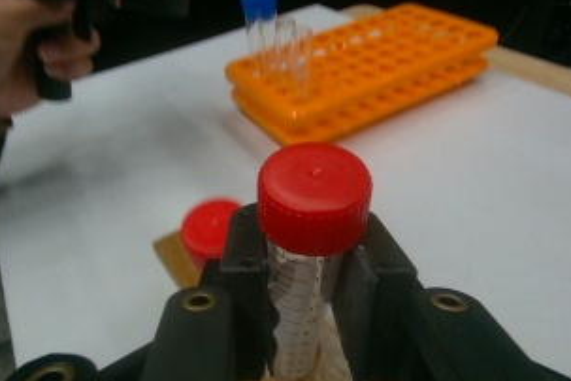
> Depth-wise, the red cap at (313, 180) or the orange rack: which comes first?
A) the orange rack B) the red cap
B)
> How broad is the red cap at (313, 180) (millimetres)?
20 millimeters
